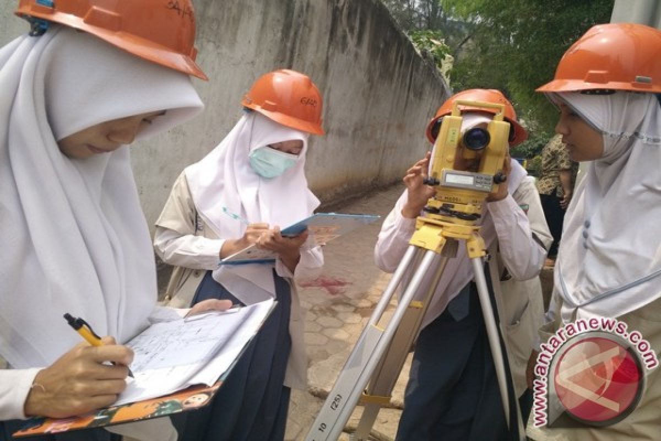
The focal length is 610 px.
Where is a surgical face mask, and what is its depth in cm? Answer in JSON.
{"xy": [271, 162], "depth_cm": 149.0}
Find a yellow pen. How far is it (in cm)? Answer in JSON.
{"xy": [86, 333], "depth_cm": 82.6}
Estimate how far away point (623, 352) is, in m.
1.059
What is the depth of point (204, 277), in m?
1.421
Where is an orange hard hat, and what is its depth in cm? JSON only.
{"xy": [483, 98], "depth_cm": 146.7}
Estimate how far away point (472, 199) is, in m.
1.274
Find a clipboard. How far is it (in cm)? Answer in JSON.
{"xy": [315, 229], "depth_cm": 126.7}
